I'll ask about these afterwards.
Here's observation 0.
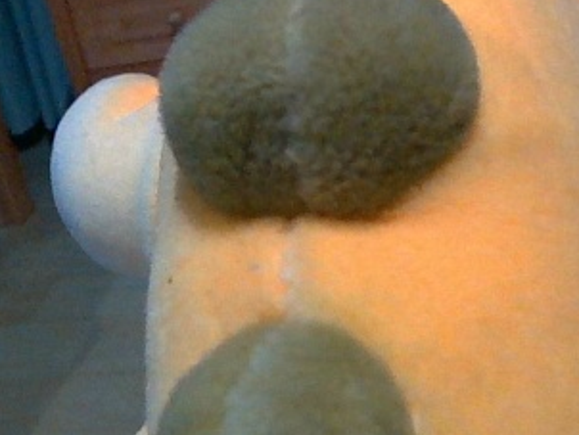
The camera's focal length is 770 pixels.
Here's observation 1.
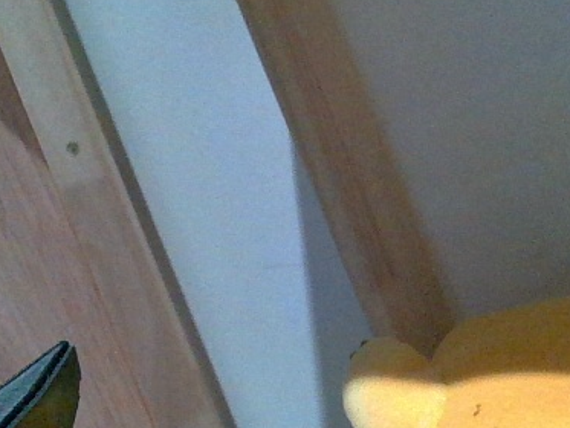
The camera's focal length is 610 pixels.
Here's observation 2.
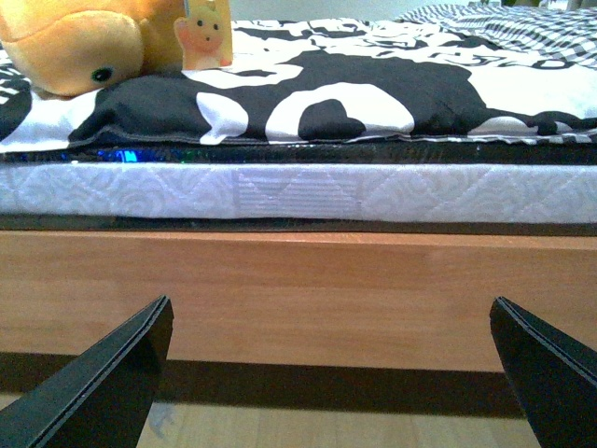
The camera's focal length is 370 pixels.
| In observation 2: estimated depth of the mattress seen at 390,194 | 12.2 inches |
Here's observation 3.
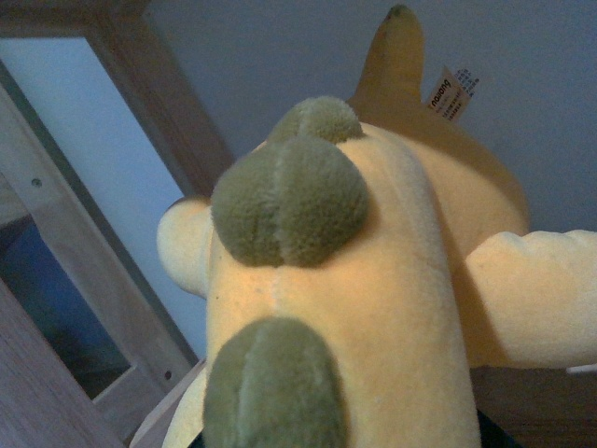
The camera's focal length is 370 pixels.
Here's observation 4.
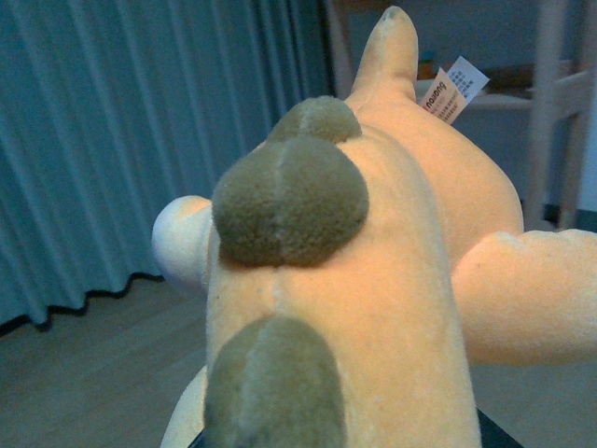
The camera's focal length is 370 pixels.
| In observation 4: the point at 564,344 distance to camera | 4.2 inches |
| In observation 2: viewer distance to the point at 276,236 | 12.4 inches |
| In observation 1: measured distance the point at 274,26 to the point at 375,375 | 8.6 inches |
